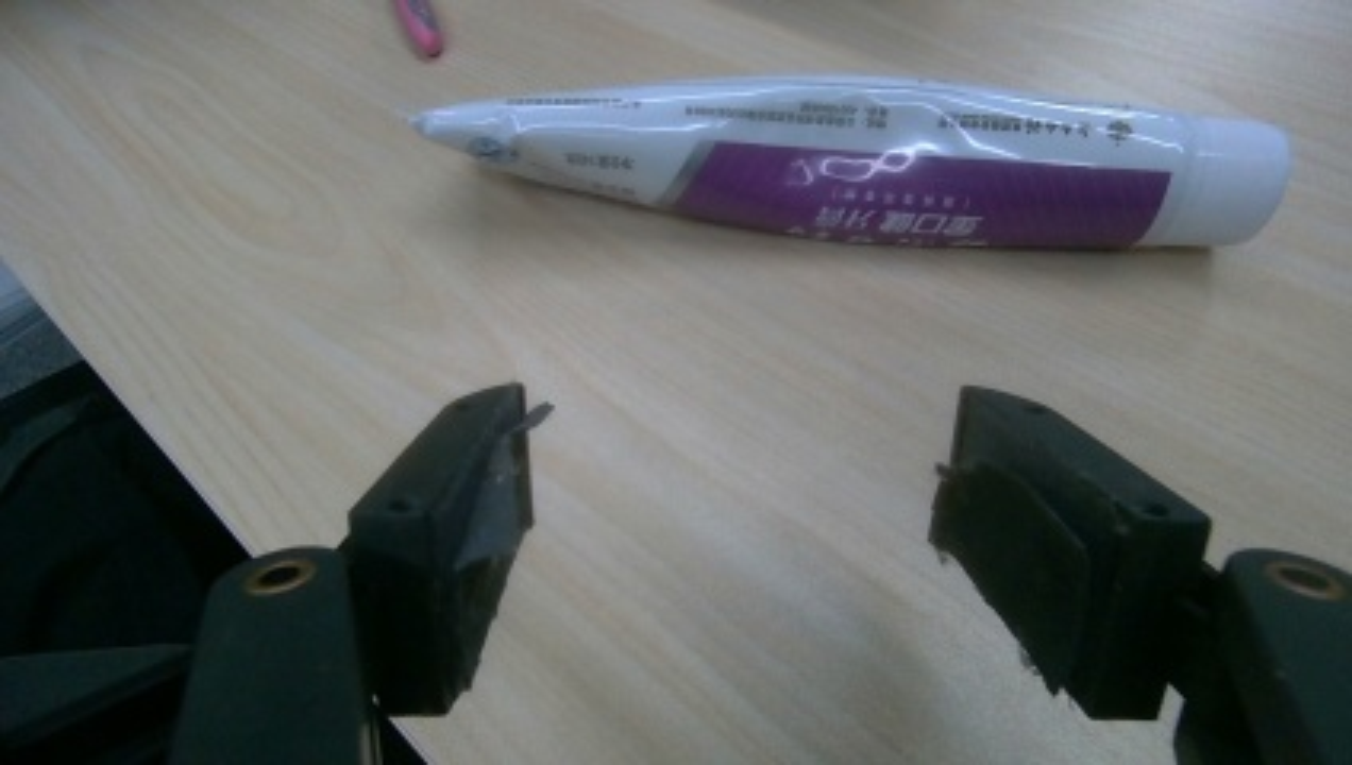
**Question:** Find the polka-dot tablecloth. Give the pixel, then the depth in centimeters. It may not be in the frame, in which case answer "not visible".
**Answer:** not visible

